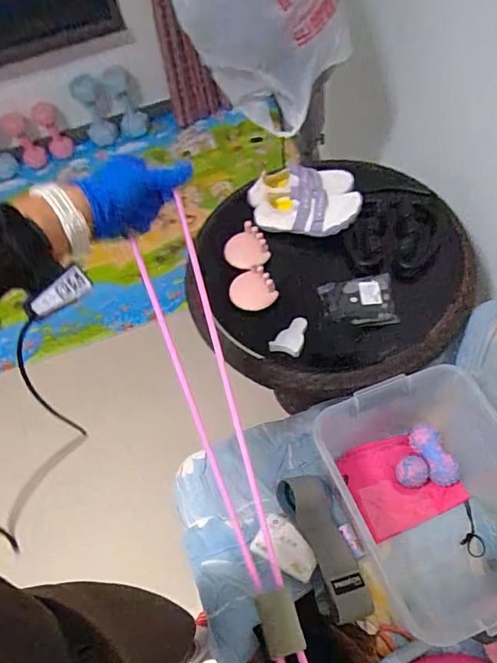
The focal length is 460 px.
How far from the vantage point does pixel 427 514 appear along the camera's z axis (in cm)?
90.8

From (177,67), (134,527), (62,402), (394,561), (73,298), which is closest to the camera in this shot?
(73,298)

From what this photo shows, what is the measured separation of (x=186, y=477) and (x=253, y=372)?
306 mm

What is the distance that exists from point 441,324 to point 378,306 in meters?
0.13

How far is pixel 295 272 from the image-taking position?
102.3 centimetres

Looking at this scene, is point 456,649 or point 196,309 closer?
point 456,649

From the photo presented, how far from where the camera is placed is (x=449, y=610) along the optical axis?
79.1 centimetres

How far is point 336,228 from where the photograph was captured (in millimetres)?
1065

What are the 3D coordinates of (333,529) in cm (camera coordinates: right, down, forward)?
(17.6, 40.9, 87.4)

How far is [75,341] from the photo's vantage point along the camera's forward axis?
171.2 centimetres

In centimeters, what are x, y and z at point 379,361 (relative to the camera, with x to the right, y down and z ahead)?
(26.0, 6.9, 89.9)

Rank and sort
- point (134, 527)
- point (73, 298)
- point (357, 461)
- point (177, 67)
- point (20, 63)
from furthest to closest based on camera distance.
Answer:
point (177, 67)
point (20, 63)
point (134, 527)
point (357, 461)
point (73, 298)

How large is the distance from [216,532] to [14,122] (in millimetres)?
1778

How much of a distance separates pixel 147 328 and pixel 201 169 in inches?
31.95

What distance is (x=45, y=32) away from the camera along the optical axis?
82.67 inches

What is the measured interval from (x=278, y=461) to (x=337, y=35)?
35.81 inches

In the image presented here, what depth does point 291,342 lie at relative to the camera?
0.94 metres

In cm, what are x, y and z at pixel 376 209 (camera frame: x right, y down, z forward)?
(28.8, -24.6, 108.3)

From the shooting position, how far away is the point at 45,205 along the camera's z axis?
508 millimetres

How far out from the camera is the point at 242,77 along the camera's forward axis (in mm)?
1124

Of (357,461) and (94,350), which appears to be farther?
(94,350)

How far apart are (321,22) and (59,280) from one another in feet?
2.89

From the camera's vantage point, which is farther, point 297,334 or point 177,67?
point 177,67
